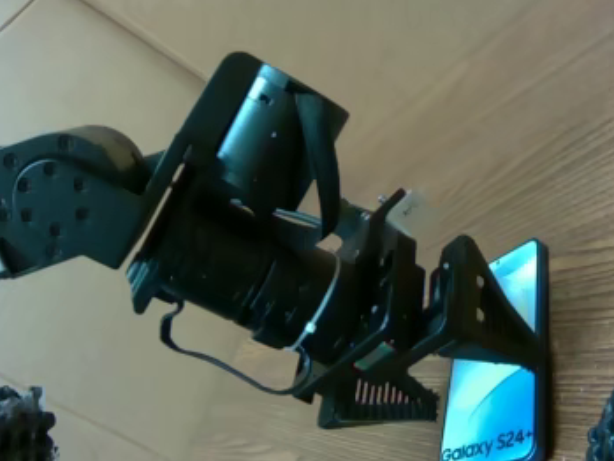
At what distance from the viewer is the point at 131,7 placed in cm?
106.5

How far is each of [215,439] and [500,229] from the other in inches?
23.50

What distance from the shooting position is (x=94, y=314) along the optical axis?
1.013 m

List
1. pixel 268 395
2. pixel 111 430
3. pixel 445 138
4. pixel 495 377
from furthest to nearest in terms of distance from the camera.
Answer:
pixel 111 430, pixel 268 395, pixel 445 138, pixel 495 377

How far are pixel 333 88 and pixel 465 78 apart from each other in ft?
0.961

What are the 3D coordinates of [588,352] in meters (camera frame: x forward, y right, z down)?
(0.308, 0.153, 0.066)

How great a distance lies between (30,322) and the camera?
0.980 meters

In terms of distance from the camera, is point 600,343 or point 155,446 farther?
point 155,446

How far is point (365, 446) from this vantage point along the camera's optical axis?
1.544 ft

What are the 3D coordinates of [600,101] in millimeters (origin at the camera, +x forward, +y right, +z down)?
(417, 220, -97)

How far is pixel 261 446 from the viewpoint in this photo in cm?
67.9

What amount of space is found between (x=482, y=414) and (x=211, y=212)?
0.651ft

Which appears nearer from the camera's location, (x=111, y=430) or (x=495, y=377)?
(x=495, y=377)

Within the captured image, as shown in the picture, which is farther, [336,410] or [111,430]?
[111,430]

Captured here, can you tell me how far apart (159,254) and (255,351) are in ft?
2.223

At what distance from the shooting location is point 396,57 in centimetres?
82.1

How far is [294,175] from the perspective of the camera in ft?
0.918

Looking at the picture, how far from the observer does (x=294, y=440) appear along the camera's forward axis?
1.970ft

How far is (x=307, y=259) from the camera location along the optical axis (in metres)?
0.296

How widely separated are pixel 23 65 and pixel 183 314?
58.3 centimetres

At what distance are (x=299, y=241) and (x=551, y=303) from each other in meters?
0.170

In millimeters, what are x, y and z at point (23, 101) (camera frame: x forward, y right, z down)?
(1097, -542, -249)

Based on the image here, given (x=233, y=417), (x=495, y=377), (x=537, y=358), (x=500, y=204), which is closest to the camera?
(x=537, y=358)
